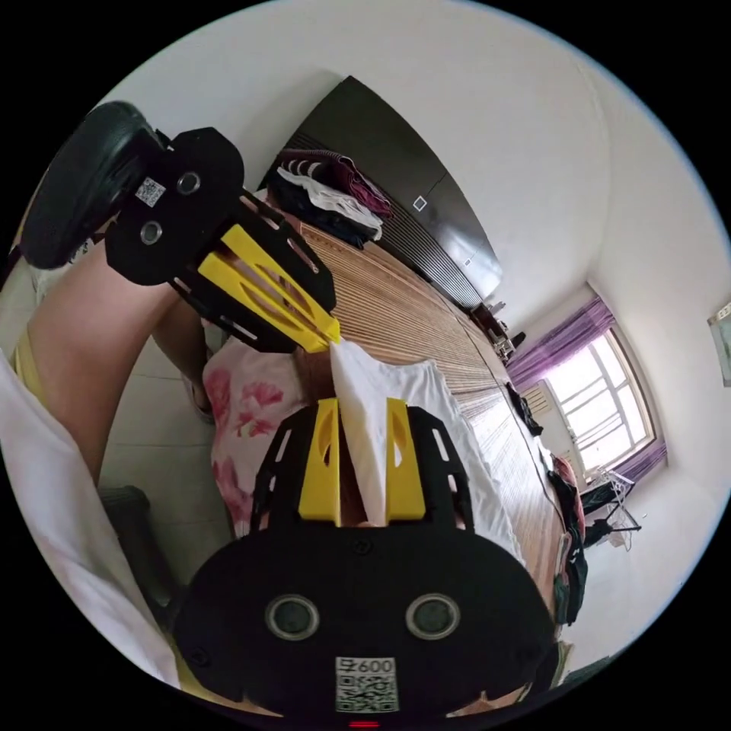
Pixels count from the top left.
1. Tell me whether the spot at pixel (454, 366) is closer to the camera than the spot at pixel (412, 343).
No
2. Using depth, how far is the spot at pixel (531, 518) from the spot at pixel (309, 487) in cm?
Approximately 93.5 cm.
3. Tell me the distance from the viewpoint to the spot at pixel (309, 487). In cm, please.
Approximately 6.5 cm.
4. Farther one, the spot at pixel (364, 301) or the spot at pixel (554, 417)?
The spot at pixel (554, 417) is the farther one.
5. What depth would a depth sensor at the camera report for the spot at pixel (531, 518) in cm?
I'd say 54.1 cm.
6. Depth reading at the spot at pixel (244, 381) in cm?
I'd estimate 26.5 cm.
